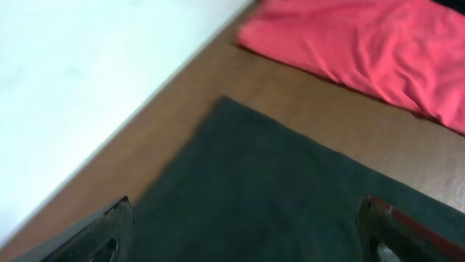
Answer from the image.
gripper lateral delta to the dark cloth at x=252, y=200 = 6 millimeters right
the dark cloth at x=252, y=200 approach depth from fingertips = 131 millimeters
